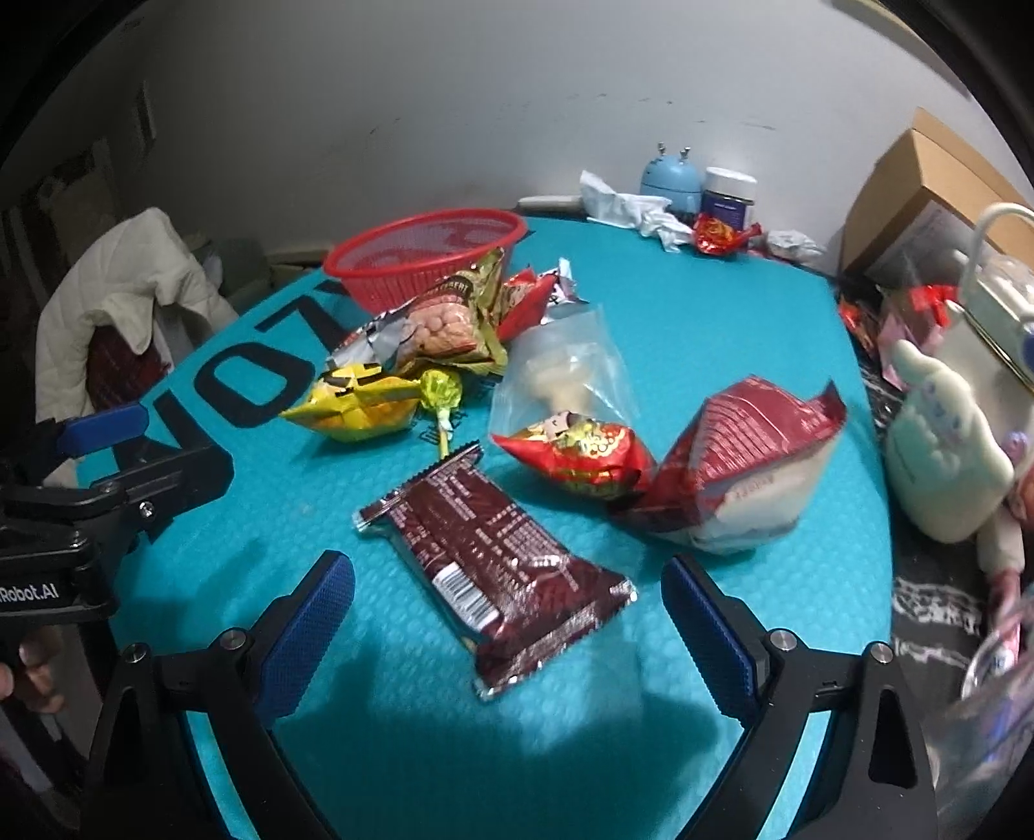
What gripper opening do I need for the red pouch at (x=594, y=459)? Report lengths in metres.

Approximately 0.031 m.

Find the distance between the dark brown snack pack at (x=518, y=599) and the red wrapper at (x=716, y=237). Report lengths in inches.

Around 16.8 in, point to point.

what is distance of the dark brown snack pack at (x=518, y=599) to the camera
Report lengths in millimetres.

That's 126 mm.

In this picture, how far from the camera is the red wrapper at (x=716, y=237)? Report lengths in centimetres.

Around 35.6 cm.

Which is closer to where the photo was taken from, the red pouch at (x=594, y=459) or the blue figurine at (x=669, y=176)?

The red pouch, by the look of it.

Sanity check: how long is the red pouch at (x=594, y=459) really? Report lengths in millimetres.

It's 62 mm long.

